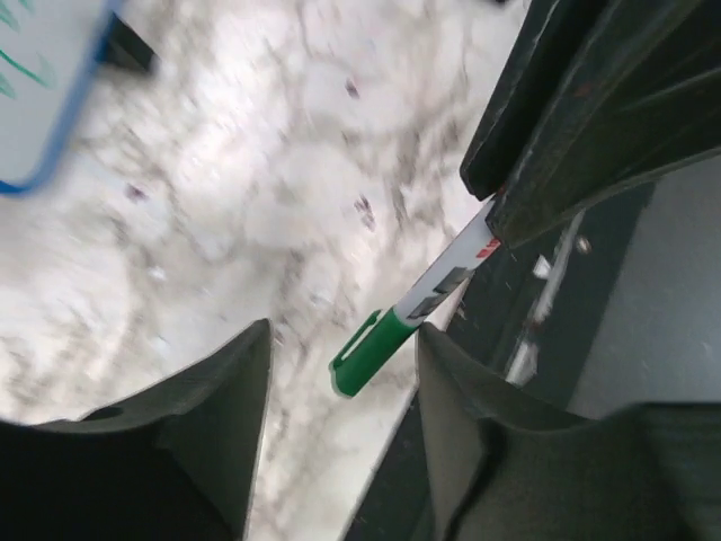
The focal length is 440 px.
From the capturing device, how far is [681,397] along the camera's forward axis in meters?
0.386

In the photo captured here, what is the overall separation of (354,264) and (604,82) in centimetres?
21.8

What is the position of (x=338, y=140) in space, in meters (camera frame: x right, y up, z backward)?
(-0.017, 0.089, -0.291)

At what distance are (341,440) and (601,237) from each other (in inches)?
10.44

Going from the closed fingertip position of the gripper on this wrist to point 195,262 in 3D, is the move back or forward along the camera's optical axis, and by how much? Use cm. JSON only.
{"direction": "forward", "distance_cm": 10.5}

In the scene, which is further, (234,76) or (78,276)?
(234,76)

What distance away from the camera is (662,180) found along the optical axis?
1.300 feet

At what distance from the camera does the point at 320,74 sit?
28.9 cm

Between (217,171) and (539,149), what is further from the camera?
(217,171)

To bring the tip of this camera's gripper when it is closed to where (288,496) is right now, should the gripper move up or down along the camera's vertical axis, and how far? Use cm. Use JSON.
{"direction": "down", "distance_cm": 11.3}

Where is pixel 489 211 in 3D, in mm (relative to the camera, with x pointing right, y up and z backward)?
(31, 16, -108)

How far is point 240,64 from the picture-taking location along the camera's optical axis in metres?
0.271

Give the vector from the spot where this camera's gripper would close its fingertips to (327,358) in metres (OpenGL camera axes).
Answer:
(-0.016, -0.033, -0.128)

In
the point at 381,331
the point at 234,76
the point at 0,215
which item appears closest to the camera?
the point at 381,331

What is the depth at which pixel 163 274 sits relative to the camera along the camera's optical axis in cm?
24.8

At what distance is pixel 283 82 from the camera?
0.919ft

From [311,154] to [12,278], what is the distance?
0.176 m

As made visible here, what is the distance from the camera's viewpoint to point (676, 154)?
0.096 metres

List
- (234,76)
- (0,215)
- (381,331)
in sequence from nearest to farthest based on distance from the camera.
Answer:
(381,331)
(0,215)
(234,76)

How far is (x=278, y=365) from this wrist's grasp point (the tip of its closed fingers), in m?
0.131

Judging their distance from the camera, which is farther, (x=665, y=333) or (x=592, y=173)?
(x=665, y=333)

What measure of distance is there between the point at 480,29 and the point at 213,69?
0.676 feet

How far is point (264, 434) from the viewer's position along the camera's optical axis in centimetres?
26.1

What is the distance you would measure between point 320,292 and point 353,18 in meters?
0.189

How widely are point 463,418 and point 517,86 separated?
0.234 feet

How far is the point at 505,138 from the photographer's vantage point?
10.6 cm

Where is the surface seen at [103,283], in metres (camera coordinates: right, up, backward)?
(-0.141, -0.004, -0.237)
